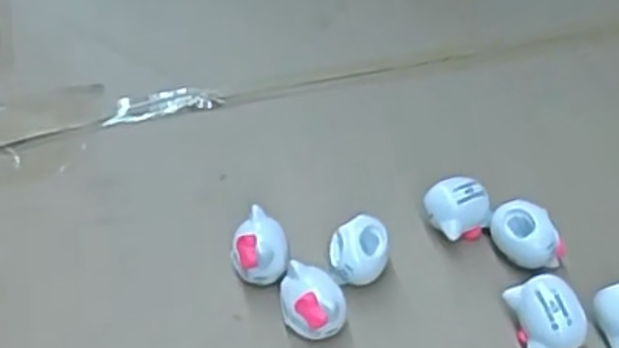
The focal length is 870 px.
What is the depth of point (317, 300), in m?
0.293
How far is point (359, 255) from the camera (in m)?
0.305
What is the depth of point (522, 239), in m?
0.312
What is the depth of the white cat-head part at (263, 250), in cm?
32.0
